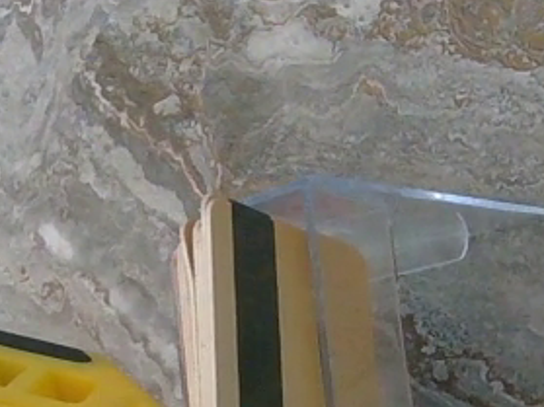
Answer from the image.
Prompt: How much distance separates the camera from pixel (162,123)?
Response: around 308 millimetres

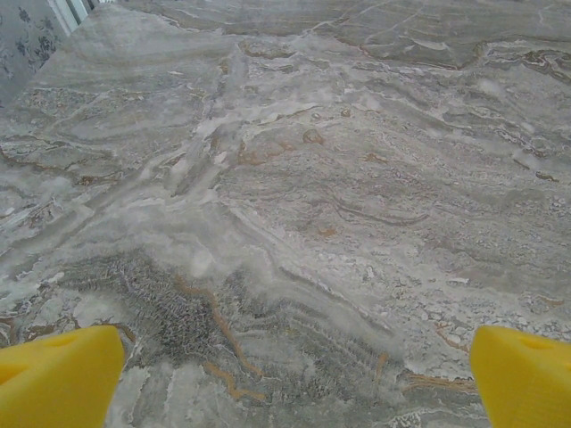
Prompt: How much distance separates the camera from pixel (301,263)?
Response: around 174 millimetres

